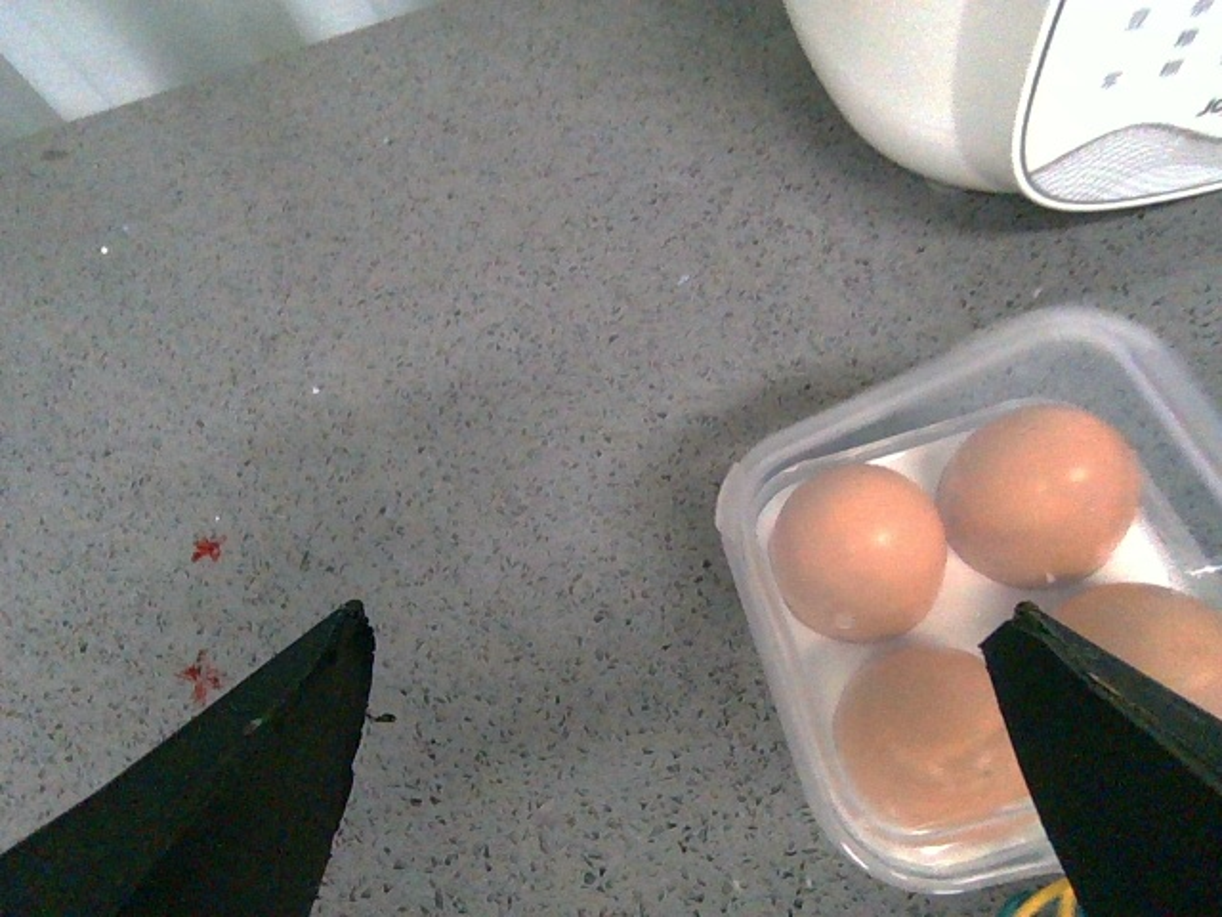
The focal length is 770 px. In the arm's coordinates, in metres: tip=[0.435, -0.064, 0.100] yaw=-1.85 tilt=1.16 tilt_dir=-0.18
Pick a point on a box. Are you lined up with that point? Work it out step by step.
Box: pixel (764, 574)
Spot straight below the gripper: (740, 822)
Gap right in the image ≈ 0.013 m
Gap up in the image ≈ 0.049 m
Image right, in the arm's axes = (cos(yaw), sin(yaw)) = (cos(-1.85), sin(-1.85)) = (-0.276, -0.961)
Image up, in the arm's axes = (-sin(yaw), cos(yaw)) = (0.961, -0.276)
Move = gap right × image right + gap up × image up = 0.013 × (-0.276, -0.961) + 0.049 × (0.961, -0.276) = (0.044, -0.026) m
Target = tip + move = (0.435, -0.064) + (0.044, -0.026) = (0.479, -0.090) m
Distance to move = √(0.044² + (-0.026)²) = 0.051 m
Lined up (within 0.02 m)? 0.051 ≥ 0.02, so no
